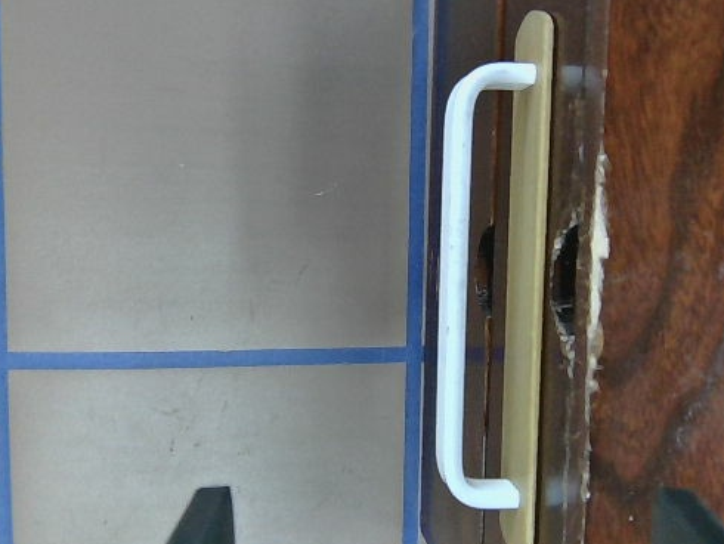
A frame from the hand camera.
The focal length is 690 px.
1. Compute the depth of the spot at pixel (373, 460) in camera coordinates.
43.5 centimetres
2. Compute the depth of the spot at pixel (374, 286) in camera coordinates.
42.4 centimetres
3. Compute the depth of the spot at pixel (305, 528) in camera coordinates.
43.3 centimetres
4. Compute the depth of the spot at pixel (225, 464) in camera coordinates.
42.1 centimetres
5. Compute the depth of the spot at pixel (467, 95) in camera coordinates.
25.7 centimetres
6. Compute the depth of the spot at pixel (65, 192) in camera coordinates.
39.5 centimetres
